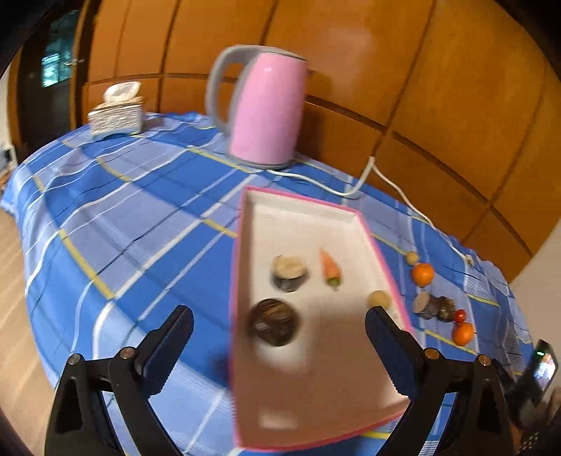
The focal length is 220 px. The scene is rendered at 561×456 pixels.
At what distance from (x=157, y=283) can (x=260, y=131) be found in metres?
0.31

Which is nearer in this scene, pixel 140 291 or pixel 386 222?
pixel 140 291

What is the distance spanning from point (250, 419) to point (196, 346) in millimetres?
78

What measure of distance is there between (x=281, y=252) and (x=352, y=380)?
17.0 centimetres

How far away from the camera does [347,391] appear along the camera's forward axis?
0.532 ft

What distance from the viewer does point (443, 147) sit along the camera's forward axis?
1.275 feet

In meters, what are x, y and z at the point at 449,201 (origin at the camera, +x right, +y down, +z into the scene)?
(0.483, -0.123, 0.460)

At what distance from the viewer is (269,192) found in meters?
0.31

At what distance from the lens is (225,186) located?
343mm

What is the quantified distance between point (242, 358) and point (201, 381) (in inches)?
1.67

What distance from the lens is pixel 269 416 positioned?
0.13 m

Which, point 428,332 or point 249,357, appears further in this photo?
point 428,332

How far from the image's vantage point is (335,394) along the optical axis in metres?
0.16

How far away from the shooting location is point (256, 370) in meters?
0.16

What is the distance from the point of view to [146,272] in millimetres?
198

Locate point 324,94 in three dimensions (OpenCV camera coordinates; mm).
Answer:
(116, -376, 438)

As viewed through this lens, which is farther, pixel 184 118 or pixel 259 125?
pixel 184 118

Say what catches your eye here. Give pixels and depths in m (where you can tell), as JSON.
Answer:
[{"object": "tissue box", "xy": [117, 114], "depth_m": 0.385}, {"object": "dark round fruit", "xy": [274, 326], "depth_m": 0.171}, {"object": "small carrot", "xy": [330, 267], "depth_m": 0.245}, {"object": "small tomato", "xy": [460, 315]}, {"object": "pink electric kettle", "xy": [263, 105], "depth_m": 0.326}, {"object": "small yellowish ball", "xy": [379, 299], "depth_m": 0.229}]
